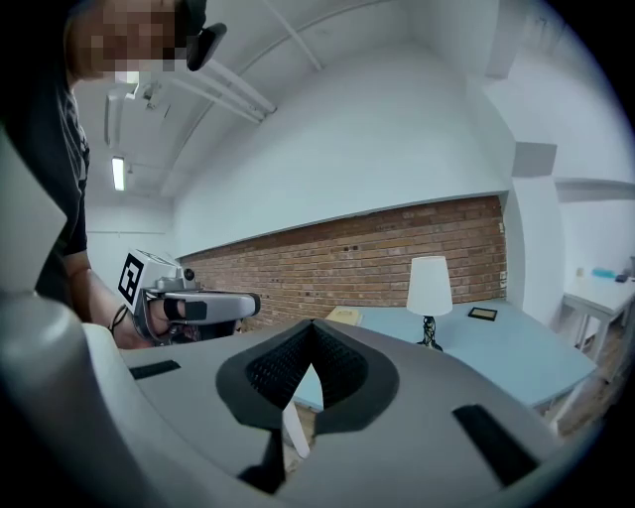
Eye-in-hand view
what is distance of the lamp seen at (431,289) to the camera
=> 40.9 cm
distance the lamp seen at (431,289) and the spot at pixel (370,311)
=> 65.0 cm
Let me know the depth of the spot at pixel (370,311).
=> 98.4 cm
